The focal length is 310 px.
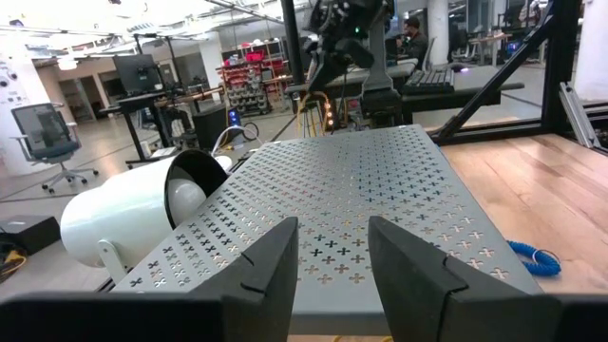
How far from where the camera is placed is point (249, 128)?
5.41 m

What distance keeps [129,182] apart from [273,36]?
16.115 feet

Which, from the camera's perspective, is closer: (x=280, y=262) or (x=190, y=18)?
(x=280, y=262)

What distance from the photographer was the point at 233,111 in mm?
5252

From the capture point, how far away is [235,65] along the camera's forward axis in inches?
191.78

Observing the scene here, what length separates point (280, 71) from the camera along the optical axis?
528.0 cm

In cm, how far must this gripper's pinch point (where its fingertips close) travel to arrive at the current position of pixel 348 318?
5.7

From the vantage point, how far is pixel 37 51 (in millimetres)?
4742

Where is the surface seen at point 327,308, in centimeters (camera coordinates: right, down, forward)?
(1.0, 6.2, 14.2)

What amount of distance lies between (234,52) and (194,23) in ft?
2.30

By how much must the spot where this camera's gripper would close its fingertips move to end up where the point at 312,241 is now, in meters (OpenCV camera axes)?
(-0.007, 0.022, 0.080)

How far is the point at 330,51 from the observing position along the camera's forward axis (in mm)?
546

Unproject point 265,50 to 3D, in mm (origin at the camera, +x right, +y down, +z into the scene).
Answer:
(-650, -1945, 4844)

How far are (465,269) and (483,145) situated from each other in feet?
2.27

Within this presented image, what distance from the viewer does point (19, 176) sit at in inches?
181.85

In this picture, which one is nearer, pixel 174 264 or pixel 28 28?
pixel 174 264

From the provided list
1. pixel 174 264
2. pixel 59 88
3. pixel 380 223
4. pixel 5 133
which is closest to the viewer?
pixel 380 223

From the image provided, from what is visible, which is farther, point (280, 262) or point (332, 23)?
point (332, 23)

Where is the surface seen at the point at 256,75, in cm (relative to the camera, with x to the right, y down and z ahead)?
(-82.3, -163.2, 508.9)

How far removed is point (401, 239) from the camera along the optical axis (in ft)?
0.28

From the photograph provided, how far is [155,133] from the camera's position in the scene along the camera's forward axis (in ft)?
15.54

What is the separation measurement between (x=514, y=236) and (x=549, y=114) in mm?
440

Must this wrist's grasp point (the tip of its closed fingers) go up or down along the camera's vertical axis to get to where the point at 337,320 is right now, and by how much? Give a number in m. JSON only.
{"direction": "down", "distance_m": 0.049}

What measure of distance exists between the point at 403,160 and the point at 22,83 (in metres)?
6.38

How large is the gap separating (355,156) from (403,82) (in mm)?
830

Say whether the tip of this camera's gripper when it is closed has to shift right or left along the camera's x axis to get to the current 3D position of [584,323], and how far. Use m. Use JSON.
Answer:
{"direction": "right", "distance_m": 0.022}

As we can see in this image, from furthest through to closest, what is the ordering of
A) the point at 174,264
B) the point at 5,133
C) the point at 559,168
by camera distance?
1. the point at 5,133
2. the point at 559,168
3. the point at 174,264
